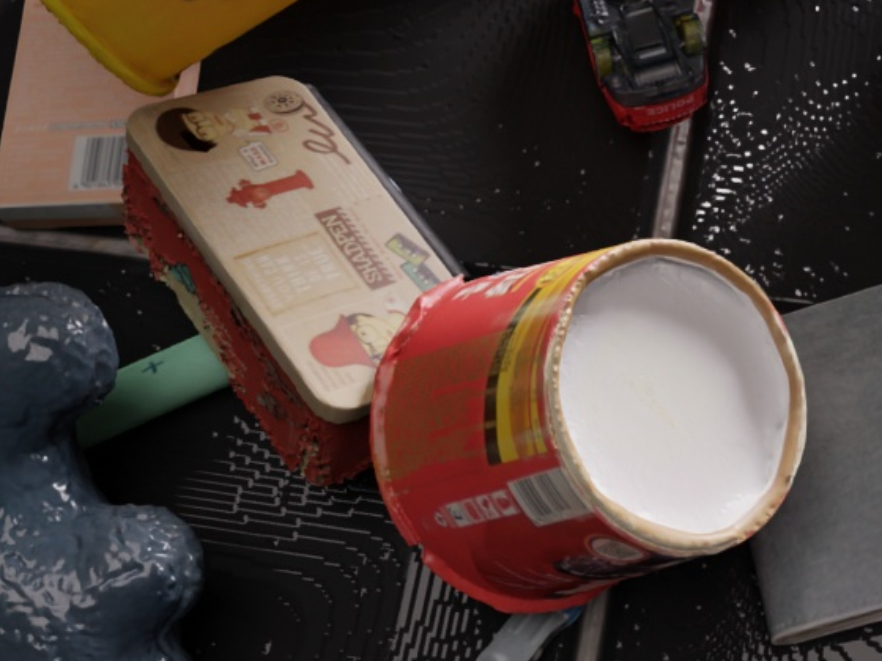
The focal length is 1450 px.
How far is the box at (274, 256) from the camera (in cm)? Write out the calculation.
Endpoints: (126, 124), (369, 465)
Actual size ~ 17.6 cm
Size in the image = sqrt((369 - 126)**2 + (465 - 124)**2) = 419 px
Depth = focal length * actual size / size in the image = 1450 * 17.6 / 419 = 60.9 cm
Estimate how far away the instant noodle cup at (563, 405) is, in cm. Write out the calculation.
Endpoints: (370, 421), (808, 421)
Actual size ~ 15.9 cm
Size in the image = 808 - 370 = 438 px
Depth = focal length * actual size / size in the image = 1450 * 15.9 / 438 = 52.6 cm
